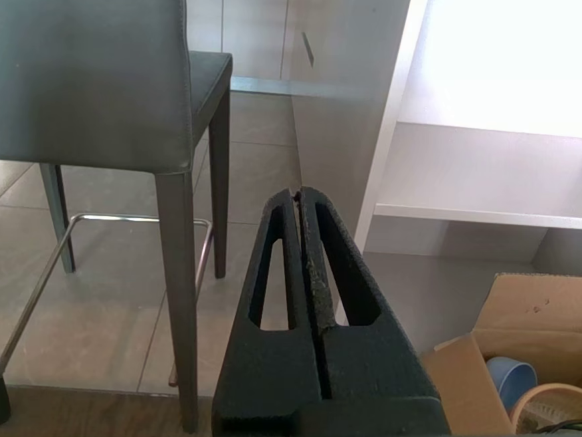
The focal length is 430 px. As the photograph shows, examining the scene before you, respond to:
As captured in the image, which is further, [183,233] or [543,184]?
[543,184]

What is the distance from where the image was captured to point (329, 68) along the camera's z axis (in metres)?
1.007

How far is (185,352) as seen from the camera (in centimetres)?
65.4

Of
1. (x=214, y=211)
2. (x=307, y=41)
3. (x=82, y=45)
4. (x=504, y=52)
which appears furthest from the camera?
(x=307, y=41)

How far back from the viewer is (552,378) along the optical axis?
2.807 ft

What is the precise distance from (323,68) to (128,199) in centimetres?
74.7

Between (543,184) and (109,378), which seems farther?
(109,378)

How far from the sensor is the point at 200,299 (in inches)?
41.42

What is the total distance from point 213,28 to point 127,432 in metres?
1.934

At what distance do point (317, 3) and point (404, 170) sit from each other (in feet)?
2.753

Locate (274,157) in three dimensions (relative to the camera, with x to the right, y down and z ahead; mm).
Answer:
(-66, -244, 1732)

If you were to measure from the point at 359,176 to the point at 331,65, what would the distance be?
459mm

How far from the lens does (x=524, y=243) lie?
1.081 meters

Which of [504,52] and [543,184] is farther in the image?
[504,52]

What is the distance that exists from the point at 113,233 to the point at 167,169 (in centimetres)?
83.8

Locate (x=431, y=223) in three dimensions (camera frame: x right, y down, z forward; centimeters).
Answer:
(33.7, 1.1, 105.3)

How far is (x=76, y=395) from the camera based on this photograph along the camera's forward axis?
807mm

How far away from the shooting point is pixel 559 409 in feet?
2.383

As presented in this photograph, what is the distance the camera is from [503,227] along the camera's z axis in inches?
41.49

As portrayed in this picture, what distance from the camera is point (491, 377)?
73.6 cm

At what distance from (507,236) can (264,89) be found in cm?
163.1

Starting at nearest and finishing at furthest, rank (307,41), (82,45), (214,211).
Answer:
(82,45)
(214,211)
(307,41)

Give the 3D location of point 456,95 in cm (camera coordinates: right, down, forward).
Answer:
(33.5, -25.0, 88.5)
